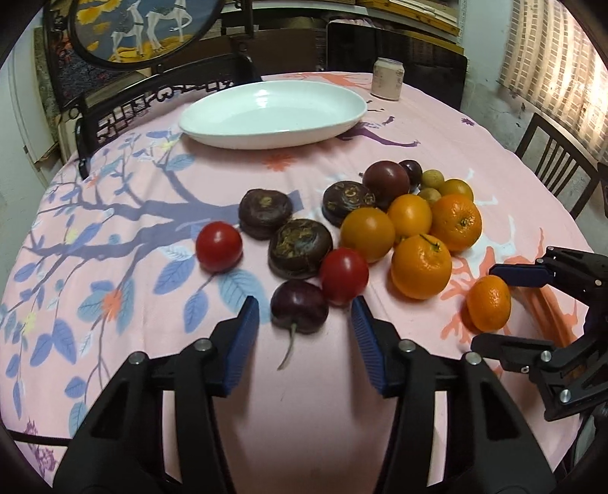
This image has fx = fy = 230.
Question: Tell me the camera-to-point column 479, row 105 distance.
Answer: 40.8 inches

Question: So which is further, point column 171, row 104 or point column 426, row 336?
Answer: point column 171, row 104

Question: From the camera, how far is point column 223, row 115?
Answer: 11.9 inches

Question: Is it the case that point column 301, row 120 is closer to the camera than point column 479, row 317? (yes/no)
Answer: no

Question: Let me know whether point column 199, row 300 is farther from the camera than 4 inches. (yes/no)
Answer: yes

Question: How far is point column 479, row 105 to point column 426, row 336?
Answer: 68.5 inches

